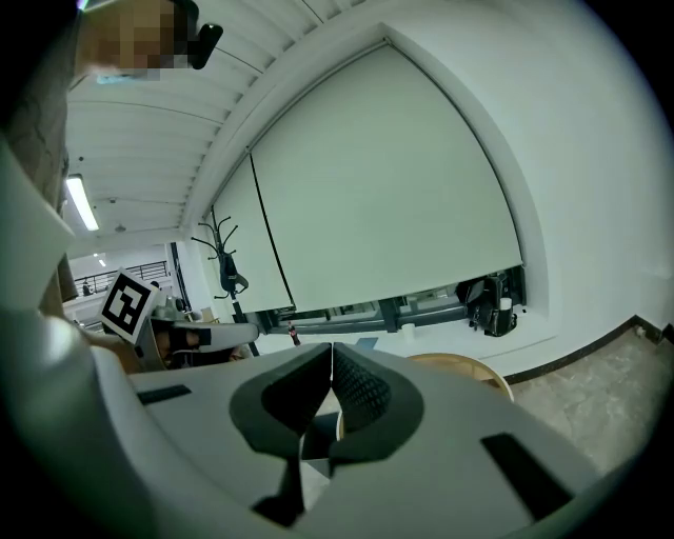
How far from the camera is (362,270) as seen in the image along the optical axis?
3.543ft

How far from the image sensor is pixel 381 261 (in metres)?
1.001

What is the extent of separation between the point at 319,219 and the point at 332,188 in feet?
0.803

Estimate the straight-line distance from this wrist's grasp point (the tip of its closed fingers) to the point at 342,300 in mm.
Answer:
1117

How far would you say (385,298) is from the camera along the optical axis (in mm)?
1031

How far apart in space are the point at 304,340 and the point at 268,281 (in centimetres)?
73.5

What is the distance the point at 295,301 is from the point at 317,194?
97.7cm

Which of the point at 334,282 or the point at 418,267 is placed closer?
the point at 418,267

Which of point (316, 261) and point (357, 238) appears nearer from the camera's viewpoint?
point (357, 238)

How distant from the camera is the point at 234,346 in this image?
0.185 meters

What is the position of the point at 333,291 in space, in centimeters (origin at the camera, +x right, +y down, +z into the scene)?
(-1.1, 17.0, 123.8)

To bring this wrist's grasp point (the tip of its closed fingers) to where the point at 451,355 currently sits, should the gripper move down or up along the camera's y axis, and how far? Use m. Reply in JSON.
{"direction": "down", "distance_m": 0.338}

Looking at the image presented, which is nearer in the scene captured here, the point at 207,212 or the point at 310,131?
the point at 310,131

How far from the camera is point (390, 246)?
0.958 m

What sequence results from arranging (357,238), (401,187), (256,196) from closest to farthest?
(401,187) → (357,238) → (256,196)

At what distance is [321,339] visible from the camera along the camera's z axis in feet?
4.621

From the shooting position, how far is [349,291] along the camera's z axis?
3.818 ft

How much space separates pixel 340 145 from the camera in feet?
3.200

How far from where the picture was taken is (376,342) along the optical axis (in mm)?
1056

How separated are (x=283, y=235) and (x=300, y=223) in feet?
0.754

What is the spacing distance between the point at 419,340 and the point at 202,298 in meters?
3.718

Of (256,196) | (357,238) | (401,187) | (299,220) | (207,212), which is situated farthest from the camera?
(207,212)

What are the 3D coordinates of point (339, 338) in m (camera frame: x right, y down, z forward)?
(0.043, 0.600, 1.319)

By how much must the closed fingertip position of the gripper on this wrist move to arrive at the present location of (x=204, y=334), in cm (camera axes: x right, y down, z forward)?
(-16.2, 3.2, 5.9)

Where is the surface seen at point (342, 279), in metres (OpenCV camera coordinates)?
(0.060, 0.075, 1.176)

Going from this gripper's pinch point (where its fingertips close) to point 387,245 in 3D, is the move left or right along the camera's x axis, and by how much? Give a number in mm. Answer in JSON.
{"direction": "right", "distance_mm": 335}

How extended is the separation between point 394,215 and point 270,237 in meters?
1.172
